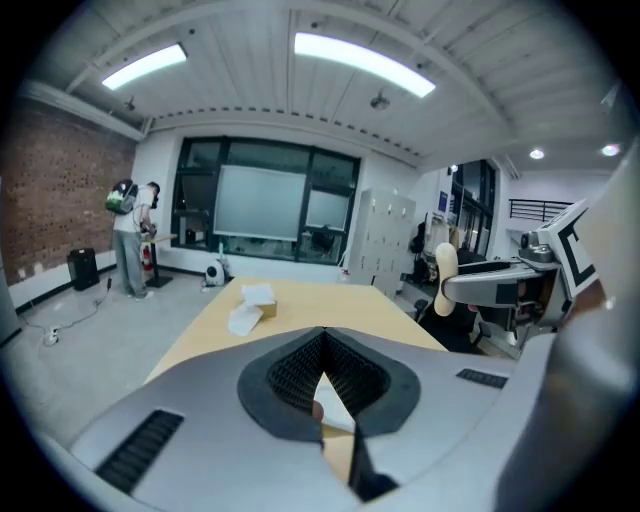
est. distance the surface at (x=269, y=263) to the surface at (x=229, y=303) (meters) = 1.34
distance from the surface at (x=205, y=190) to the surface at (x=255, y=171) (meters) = 0.66
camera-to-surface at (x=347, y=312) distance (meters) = 0.49
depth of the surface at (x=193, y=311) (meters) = 0.89
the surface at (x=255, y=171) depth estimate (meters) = 1.52
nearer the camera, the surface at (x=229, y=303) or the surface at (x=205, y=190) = surface at (x=229, y=303)
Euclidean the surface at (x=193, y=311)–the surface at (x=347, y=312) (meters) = 1.15
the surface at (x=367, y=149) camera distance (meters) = 1.44
